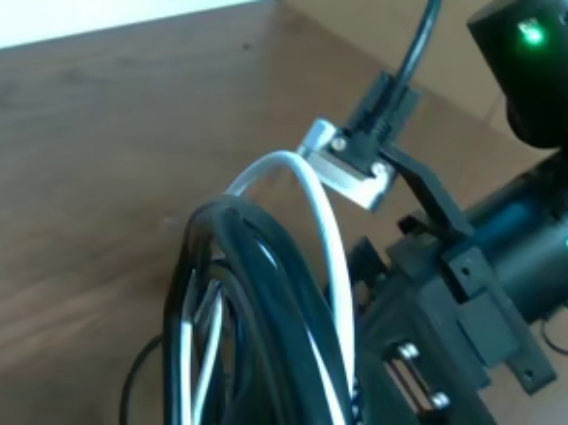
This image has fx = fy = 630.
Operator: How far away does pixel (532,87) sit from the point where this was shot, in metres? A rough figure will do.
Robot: approximately 0.24 metres
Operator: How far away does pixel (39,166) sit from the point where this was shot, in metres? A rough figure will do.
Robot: approximately 0.56 metres
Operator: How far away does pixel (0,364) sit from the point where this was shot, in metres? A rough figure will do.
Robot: approximately 0.41 metres
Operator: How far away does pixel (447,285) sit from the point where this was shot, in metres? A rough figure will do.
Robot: approximately 0.23 metres
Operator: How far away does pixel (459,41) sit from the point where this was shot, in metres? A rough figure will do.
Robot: approximately 0.88 metres
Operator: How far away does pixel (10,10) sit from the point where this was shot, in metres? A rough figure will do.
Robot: approximately 0.67 metres
